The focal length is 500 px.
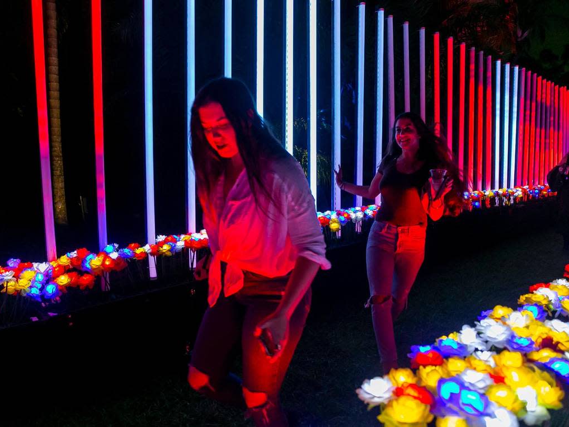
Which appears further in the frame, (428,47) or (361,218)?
(428,47)

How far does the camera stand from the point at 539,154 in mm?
13652

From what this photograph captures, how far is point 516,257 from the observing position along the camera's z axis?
800 centimetres

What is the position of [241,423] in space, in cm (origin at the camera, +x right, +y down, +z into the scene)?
(-27, 130, 311)

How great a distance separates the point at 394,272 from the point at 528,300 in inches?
34.8

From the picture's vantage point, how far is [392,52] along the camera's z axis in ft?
23.0

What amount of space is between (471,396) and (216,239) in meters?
1.18

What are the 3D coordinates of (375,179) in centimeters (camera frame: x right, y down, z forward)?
(74, -28, 409)

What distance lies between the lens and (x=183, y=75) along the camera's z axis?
4652mm

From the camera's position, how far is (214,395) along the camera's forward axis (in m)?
2.13

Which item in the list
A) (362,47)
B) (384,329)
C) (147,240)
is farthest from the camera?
(362,47)

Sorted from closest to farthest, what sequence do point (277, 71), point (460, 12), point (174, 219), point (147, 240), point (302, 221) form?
point (302, 221) < point (147, 240) < point (174, 219) < point (277, 71) < point (460, 12)

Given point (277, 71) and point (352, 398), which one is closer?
point (352, 398)

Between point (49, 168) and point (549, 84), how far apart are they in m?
13.8

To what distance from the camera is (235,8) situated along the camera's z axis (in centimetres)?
1053

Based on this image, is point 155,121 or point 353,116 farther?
point 353,116

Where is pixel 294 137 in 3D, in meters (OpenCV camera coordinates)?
(0.22, -1.65, 10.98)

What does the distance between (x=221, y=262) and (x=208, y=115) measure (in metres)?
0.62

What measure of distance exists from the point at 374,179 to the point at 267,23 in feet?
24.0

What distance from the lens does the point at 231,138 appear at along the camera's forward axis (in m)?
1.99

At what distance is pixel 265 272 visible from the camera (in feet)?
6.54

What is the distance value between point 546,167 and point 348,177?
20.7ft

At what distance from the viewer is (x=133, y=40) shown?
31.8 ft
